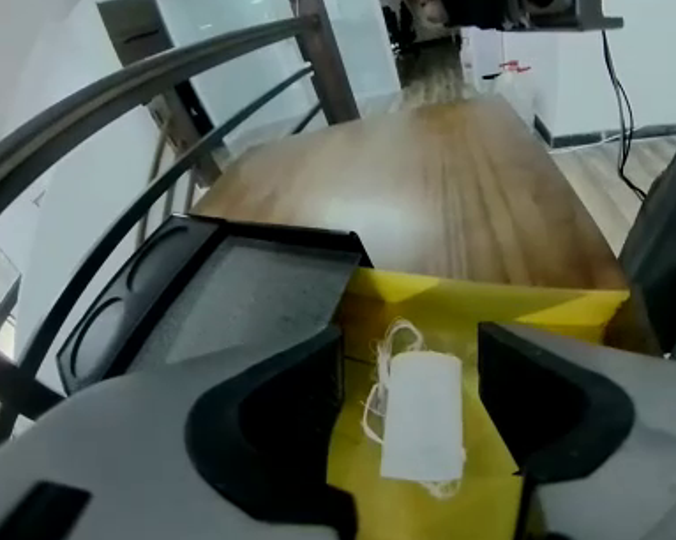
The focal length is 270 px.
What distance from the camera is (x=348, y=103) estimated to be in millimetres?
1427

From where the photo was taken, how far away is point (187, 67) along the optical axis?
510 mm

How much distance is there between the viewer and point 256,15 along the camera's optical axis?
120.08 inches

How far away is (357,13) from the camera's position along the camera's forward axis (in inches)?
106.26

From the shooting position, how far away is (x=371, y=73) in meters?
3.255

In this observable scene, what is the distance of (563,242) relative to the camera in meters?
0.203

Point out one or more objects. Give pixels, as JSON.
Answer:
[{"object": "looped string", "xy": [373, 406]}, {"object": "wooden table", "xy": [450, 175]}, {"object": "black tray-like case", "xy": [228, 288]}, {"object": "dark metal railing", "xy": [113, 129]}, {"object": "yellow box", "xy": [431, 526]}]

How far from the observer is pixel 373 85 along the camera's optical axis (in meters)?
3.337

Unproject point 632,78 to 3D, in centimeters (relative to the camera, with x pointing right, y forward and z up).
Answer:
(163.9, 64.3, 101.3)

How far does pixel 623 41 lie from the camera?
53.0cm
